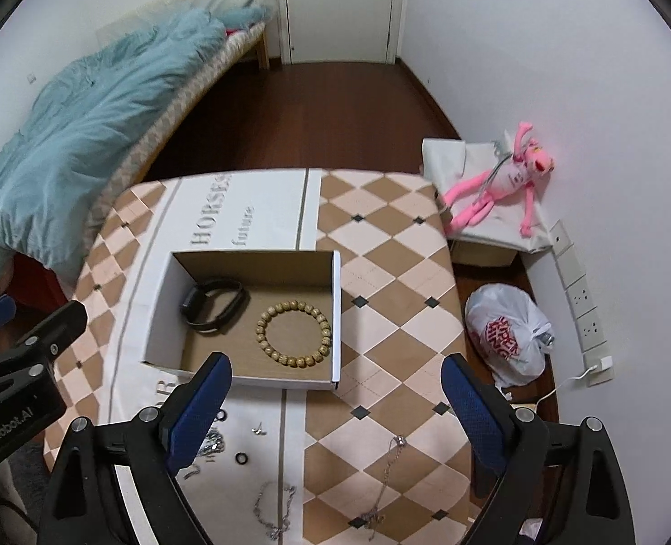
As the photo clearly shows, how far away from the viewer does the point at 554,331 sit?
60.1cm

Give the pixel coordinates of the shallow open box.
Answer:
[334, 315]

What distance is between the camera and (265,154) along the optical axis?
1.136 m

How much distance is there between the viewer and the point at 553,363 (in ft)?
1.928

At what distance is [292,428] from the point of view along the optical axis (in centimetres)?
24.0

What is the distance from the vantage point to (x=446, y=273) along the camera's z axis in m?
0.326

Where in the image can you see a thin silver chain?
(277,510)

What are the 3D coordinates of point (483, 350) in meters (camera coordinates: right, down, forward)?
(0.380, 0.197, 0.624)

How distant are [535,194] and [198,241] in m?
0.856

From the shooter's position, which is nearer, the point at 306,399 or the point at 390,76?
the point at 306,399

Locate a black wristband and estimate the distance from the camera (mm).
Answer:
(216, 306), 301 mm

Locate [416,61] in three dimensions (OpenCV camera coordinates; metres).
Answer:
(0.553, -1.448, 1.444)

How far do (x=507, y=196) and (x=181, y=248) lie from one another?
2.763ft

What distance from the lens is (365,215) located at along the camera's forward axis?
14.61 inches

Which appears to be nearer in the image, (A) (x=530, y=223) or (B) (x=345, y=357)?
(B) (x=345, y=357)

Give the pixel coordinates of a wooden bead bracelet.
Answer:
[293, 334]

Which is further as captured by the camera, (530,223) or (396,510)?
(530,223)

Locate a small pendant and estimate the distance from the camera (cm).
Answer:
(400, 441), 23.2 cm

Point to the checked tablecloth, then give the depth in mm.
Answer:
(397, 261), 335 mm

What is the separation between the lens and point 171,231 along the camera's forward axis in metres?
0.359

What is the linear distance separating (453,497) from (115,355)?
428 millimetres

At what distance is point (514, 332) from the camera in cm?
53.2

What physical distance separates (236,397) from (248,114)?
154.1cm
